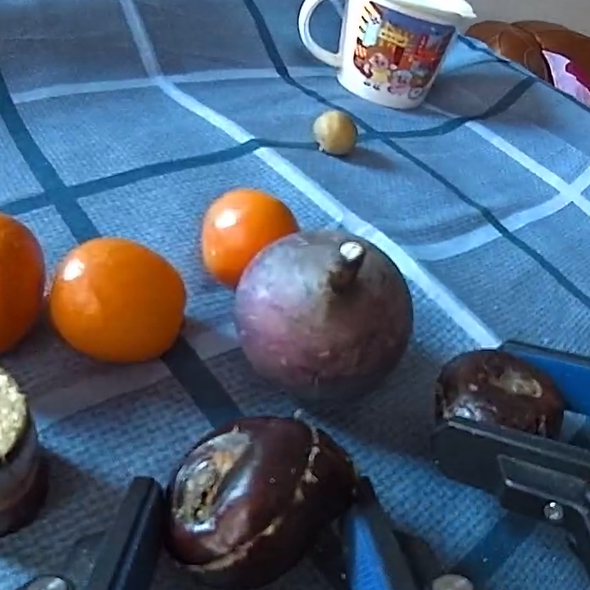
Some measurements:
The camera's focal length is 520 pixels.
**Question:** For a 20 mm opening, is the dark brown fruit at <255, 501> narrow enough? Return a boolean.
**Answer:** false

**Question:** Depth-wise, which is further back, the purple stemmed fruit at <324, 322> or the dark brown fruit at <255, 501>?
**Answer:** The purple stemmed fruit sits farther back.

